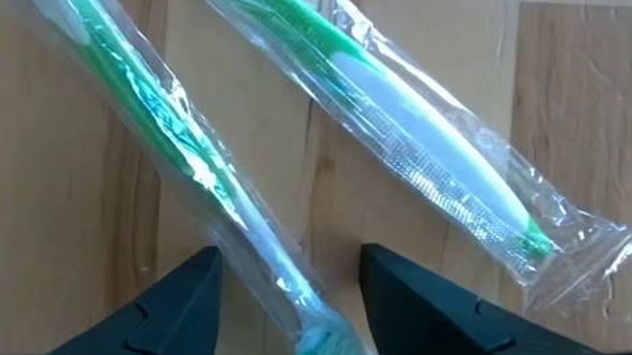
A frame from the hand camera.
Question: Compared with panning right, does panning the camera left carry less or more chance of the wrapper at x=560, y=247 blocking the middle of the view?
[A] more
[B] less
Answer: B

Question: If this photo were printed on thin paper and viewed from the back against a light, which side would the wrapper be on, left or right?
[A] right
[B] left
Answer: B

